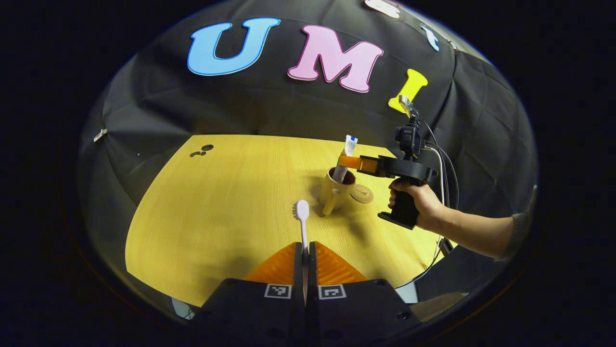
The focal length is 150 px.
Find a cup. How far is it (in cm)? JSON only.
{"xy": [334, 193], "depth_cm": 33.0}
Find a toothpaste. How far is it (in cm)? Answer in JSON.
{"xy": [340, 170], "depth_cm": 35.4}
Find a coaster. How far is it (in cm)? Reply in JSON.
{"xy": [362, 194], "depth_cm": 48.9}
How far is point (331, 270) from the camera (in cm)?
8.9
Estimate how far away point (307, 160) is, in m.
0.59
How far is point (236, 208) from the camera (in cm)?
35.3
